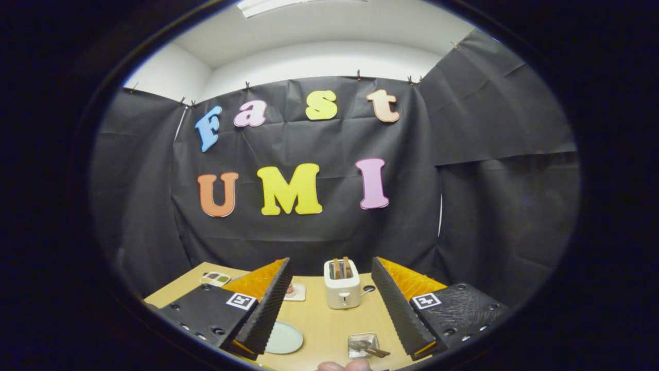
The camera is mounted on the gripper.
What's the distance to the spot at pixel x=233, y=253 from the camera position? 829 mm
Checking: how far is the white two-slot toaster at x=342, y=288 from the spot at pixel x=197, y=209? 1050 mm
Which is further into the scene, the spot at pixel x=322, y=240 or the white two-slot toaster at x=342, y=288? the spot at pixel x=322, y=240
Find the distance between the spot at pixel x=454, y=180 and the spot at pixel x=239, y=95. 1524 mm
